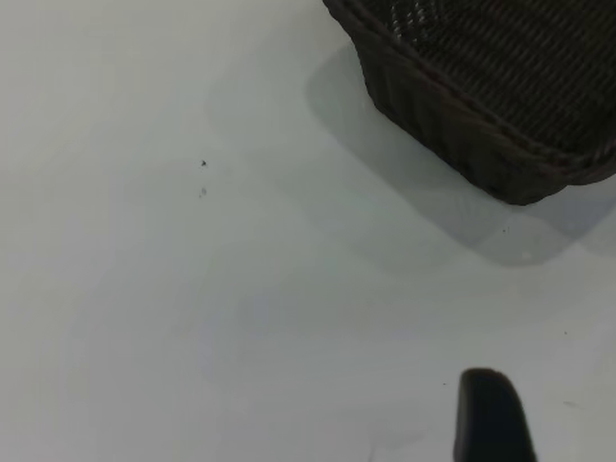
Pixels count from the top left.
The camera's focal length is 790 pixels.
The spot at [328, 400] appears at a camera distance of 43.0 cm.
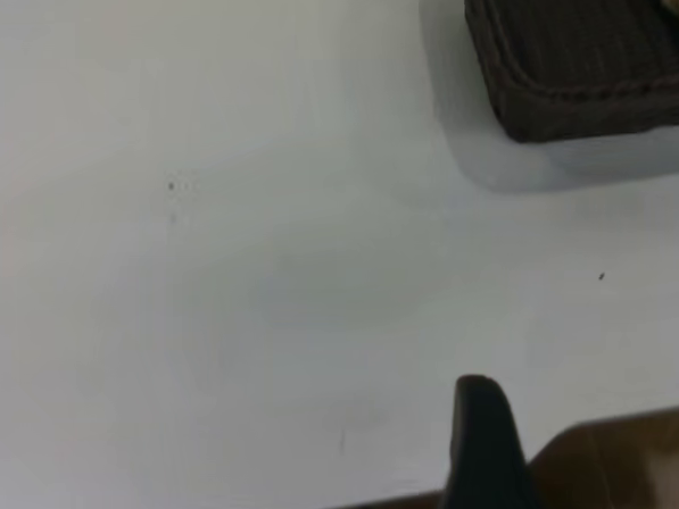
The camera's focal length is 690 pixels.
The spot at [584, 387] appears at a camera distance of 42.6 cm.
